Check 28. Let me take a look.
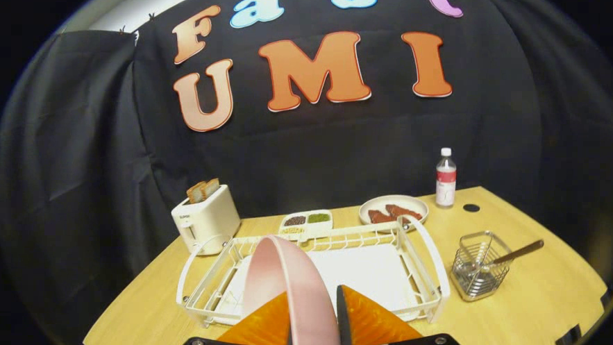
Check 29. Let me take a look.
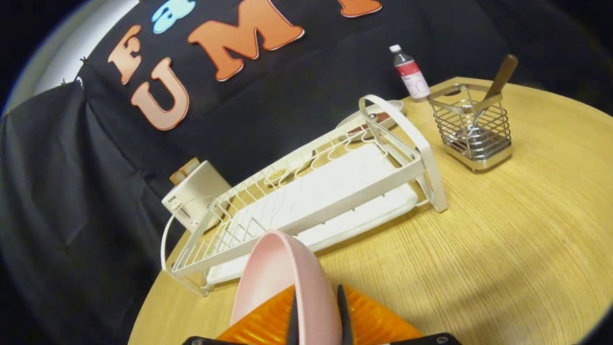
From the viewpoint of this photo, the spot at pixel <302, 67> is 66.3 cm away.
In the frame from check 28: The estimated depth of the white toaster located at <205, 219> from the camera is 51.5 cm.
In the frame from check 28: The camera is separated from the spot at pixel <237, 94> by 73.7 cm.
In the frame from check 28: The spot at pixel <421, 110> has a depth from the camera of 67.2 cm.
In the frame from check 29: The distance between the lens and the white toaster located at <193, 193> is 52.1 cm.
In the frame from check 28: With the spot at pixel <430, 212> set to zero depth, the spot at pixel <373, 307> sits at -47.8 cm.
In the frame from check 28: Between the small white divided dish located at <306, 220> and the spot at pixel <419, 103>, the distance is 57.6 cm.
